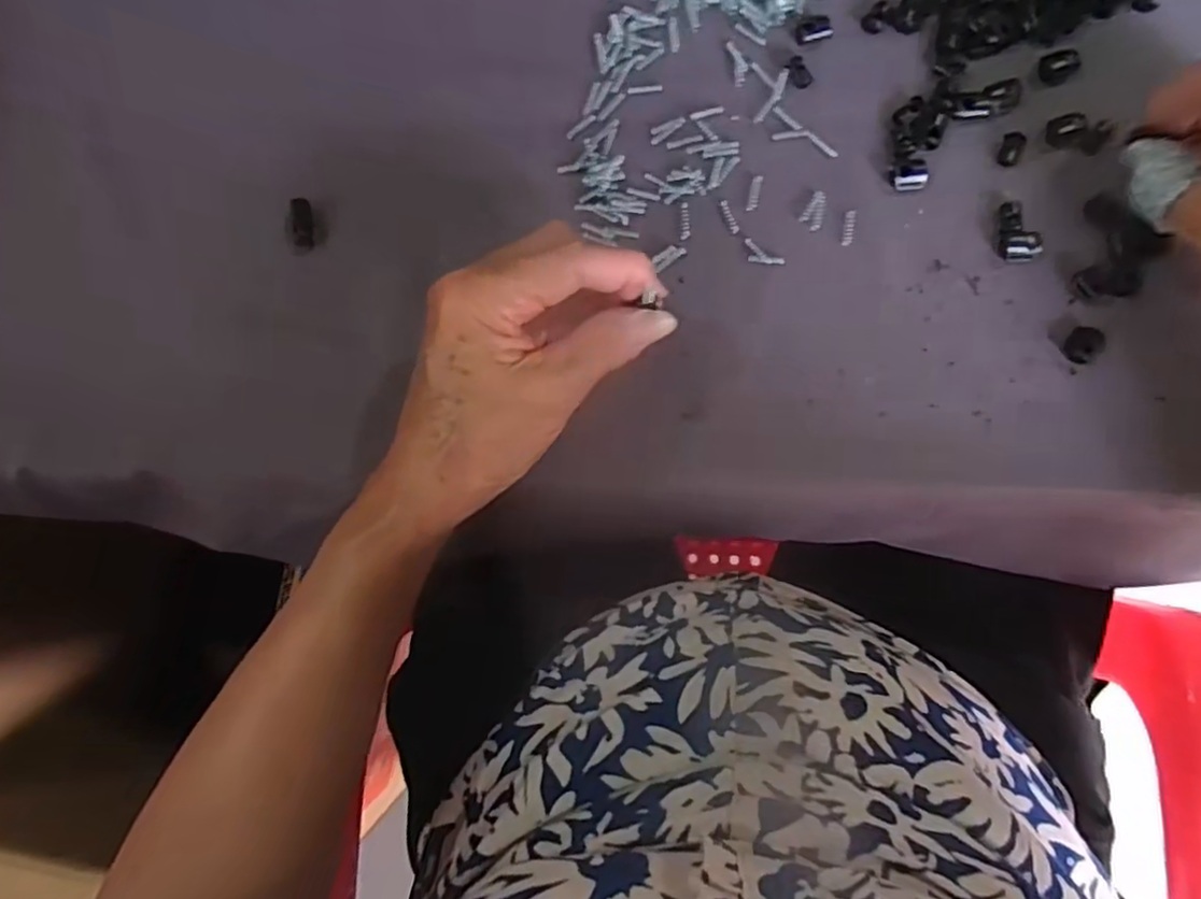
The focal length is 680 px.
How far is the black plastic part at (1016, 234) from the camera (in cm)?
30.6
